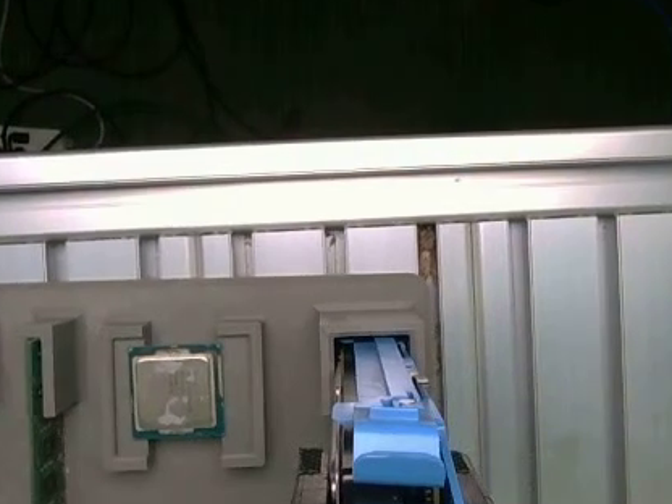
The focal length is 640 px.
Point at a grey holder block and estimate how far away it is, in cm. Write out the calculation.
Position in the image: (241, 338)
Edges: (239, 322), (243, 467)
Size in pixels = √((243 − 239)² + (467 − 322)²) = 145 px
Real size ≈ 5.9 cm
Depth = focal length × real size / size in pixels = 640 × 5.9 / 145 = 26.0 cm
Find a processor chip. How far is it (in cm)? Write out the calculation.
Position in the image: (176, 391)
Edges: (174, 347), (178, 437)
Size in pixels = √((178 − 174)² + (437 − 347)²) = 90 px
Real size ≈ 3.7 cm
Depth = focal length × real size / size in pixels = 640 × 3.7 / 90 = 26.3 cm
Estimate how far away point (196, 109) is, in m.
1.09
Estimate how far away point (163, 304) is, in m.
0.26
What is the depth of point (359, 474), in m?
0.12
